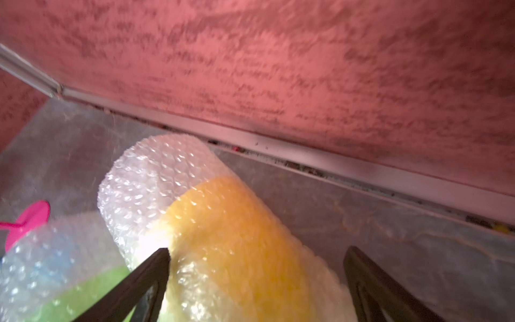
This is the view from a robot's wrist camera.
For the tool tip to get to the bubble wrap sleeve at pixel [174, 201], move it 0.049m left, 0.017m up and 0.024m forward.
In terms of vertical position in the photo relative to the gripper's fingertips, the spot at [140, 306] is further down.
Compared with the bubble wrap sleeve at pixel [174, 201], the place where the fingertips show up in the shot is lower.
